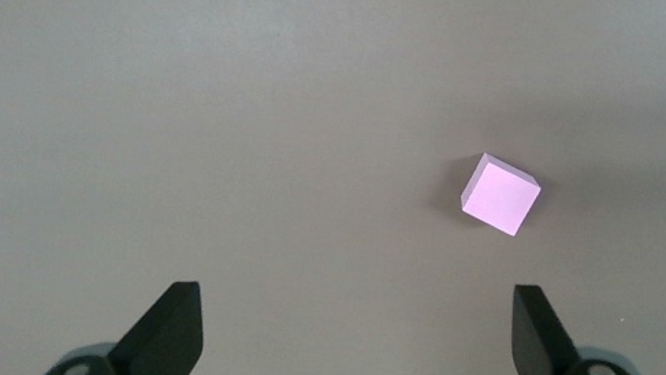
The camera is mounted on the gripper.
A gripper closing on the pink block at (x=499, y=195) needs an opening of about 6.8 centimeters.
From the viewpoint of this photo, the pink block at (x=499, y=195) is 56.5 centimeters away.
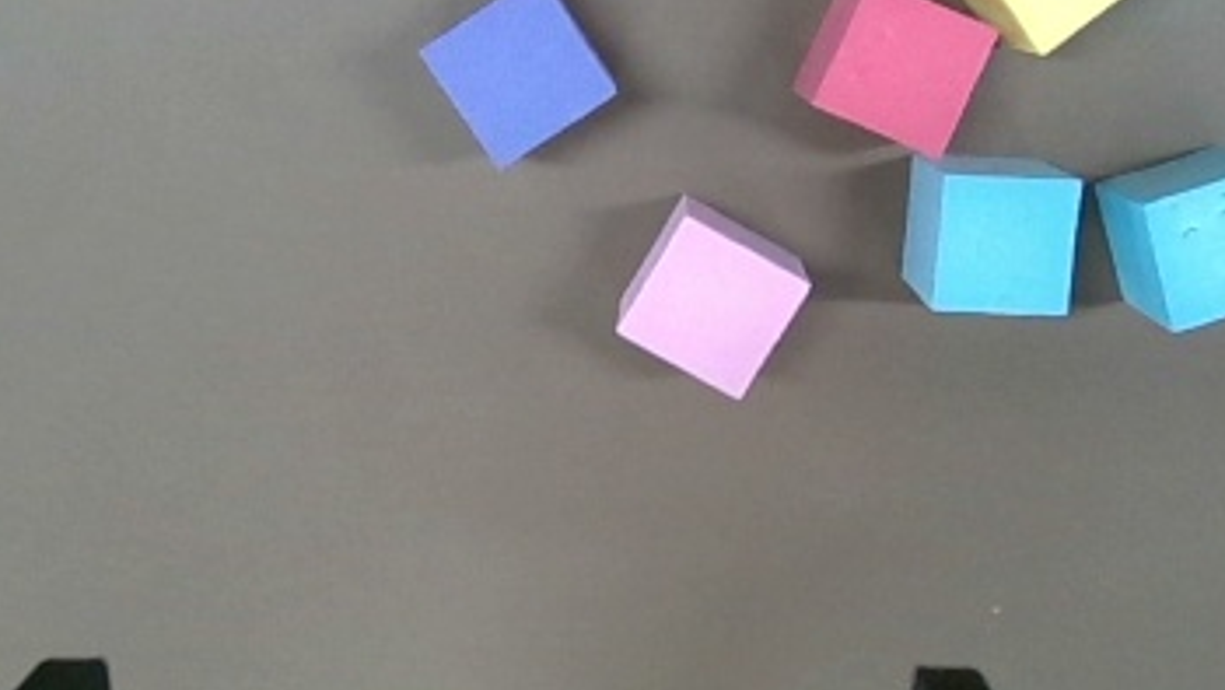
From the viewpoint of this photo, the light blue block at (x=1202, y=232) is 57.7 centimeters away.
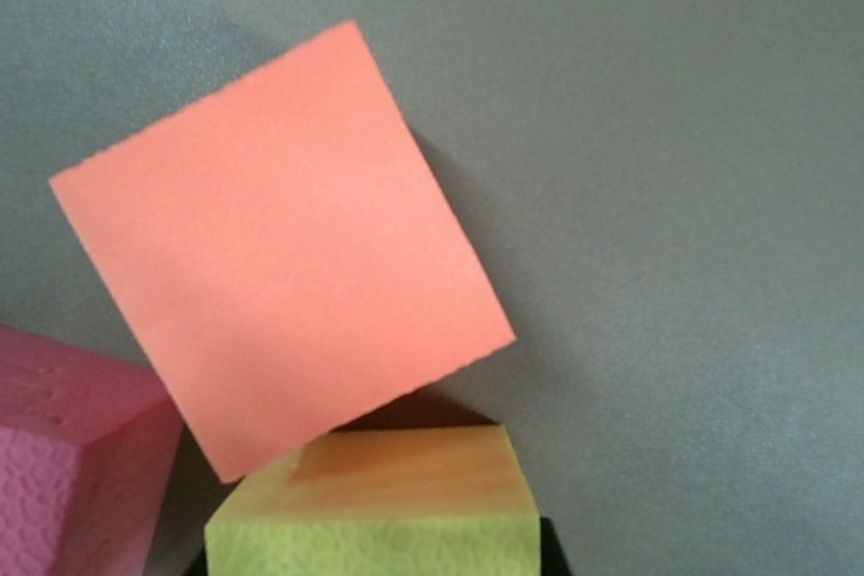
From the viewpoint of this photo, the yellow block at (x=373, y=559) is 12.1 centimeters away.
